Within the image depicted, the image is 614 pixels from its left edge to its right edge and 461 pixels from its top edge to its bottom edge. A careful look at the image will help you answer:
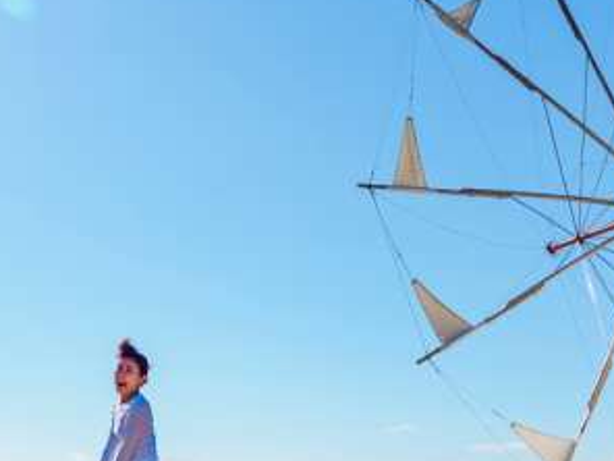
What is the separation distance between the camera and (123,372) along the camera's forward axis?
10565mm

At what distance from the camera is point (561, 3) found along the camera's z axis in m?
21.8

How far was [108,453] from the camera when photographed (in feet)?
33.3

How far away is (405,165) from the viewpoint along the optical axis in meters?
21.0
